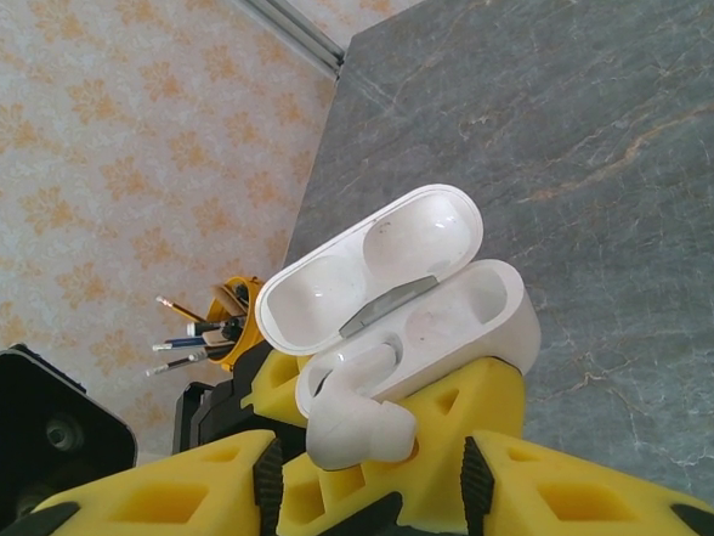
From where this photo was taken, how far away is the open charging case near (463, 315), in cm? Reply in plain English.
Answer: The distance between the lens and the open charging case near (463, 315) is 10.8 cm.
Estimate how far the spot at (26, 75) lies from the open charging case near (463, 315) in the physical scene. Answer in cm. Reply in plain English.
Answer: The real-world distance between the open charging case near (463, 315) and the spot at (26, 75) is approximately 63.2 cm.
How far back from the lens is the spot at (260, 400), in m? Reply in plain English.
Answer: Along the camera's viewing axis, the spot at (260, 400) is 0.129 m out.
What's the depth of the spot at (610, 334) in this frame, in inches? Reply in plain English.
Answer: The z-distance from the camera to the spot at (610, 334) is 13.2 in.
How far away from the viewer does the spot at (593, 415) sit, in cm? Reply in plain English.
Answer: The range from the camera to the spot at (593, 415) is 32.6 cm.
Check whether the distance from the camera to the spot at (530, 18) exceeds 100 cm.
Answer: no
